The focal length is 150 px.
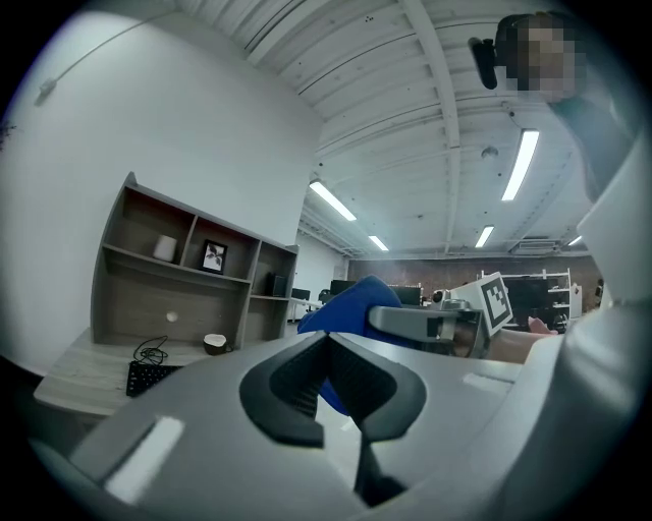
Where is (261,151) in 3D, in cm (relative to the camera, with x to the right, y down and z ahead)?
(-43.8, -74.1, 87.6)

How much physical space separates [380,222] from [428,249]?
7.512ft

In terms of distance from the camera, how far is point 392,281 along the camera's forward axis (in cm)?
516.6

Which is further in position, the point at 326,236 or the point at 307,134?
the point at 326,236

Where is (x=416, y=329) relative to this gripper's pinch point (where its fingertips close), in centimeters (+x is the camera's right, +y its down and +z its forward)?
(8.5, 1.9, 2.7)

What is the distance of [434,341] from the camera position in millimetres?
128

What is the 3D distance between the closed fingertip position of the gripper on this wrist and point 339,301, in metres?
0.060

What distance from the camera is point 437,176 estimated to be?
1965mm

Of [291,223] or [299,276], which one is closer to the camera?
[291,223]

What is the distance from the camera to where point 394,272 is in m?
5.204

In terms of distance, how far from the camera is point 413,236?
13.144ft

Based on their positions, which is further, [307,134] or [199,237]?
[307,134]

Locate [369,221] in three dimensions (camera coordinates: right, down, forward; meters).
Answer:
(1.100, -0.951, 3.708)

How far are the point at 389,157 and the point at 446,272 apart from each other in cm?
430.8

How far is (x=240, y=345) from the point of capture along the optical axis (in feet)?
2.022

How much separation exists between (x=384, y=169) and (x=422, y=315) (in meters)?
2.562

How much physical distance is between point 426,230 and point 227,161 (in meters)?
4.291

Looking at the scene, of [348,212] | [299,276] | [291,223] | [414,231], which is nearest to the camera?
[291,223]

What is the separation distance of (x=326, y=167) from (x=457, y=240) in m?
4.112

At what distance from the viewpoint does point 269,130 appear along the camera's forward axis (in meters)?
0.910

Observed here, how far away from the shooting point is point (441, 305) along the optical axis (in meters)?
0.178

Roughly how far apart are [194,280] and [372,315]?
76.3cm

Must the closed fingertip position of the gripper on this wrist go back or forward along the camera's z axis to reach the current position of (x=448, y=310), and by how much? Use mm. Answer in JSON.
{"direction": "forward", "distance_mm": 50}

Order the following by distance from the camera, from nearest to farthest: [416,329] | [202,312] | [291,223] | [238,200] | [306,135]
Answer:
[416,329], [202,312], [238,200], [291,223], [306,135]

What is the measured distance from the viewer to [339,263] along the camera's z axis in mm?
5699

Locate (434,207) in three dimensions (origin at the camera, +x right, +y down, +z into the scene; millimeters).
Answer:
(2232, -1068, 2667)

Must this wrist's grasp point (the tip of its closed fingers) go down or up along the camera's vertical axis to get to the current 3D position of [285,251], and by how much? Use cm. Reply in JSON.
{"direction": "up", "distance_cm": 9.6}
